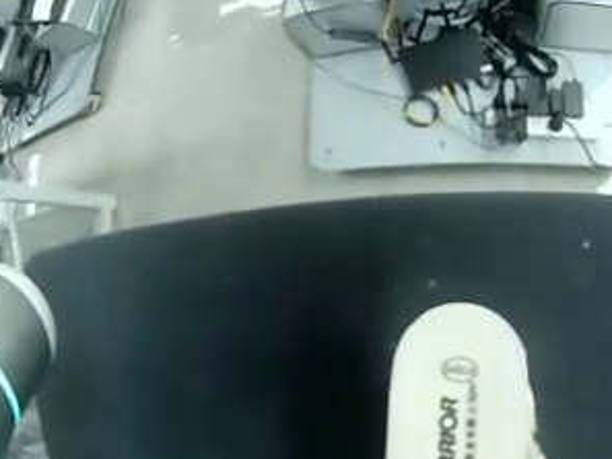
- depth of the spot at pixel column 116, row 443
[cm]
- Roughly 44.5 centimeters.
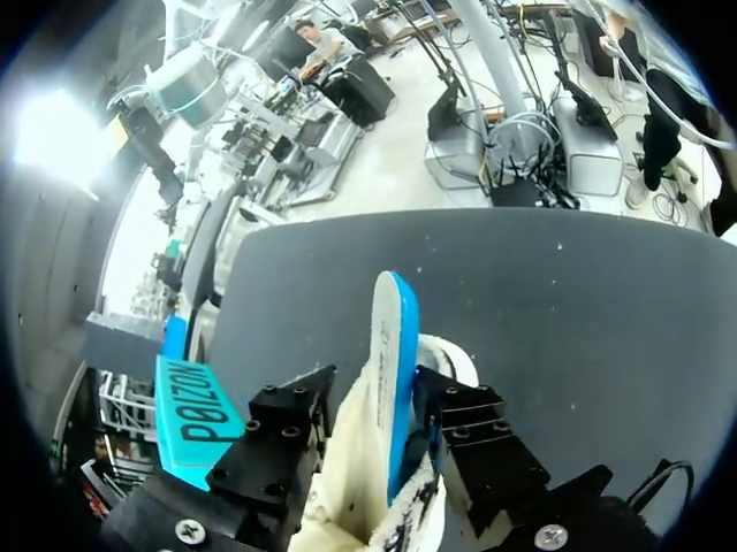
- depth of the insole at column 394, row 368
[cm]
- Roughly 10.3 centimeters.
